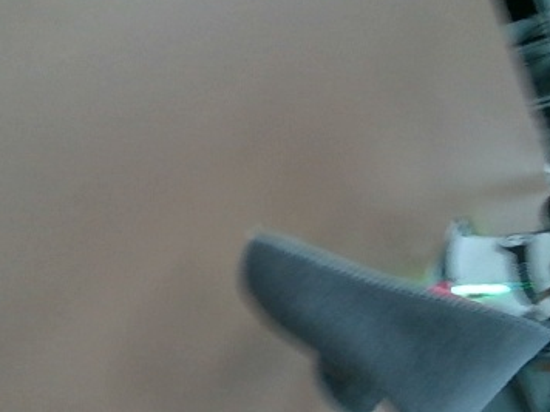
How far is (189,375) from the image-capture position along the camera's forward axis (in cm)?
62.6

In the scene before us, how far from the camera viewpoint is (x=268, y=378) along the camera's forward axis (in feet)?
2.33

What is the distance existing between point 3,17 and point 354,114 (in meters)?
0.55

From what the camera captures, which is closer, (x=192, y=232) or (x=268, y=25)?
(x=192, y=232)

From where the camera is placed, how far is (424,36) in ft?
3.88

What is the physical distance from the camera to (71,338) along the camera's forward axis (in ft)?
1.75

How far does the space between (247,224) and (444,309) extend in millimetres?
383

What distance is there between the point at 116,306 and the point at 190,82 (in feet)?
0.91

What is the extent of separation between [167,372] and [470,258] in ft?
2.19

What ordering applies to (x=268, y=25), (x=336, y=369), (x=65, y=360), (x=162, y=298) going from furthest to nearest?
(x=268, y=25) > (x=162, y=298) > (x=65, y=360) > (x=336, y=369)

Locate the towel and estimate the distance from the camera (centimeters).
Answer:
(387, 338), 39.6 centimeters

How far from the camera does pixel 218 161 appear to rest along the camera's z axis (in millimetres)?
714

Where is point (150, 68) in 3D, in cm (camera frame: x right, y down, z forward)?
(-13.6, -14.9, 66.2)

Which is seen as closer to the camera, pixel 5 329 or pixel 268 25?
pixel 5 329

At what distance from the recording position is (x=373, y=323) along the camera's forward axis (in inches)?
15.82

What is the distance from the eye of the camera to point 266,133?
2.584 ft

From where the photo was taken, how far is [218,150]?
0.72 m

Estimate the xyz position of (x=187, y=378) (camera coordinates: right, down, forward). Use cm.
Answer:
(-9.3, 18.5, 62.3)
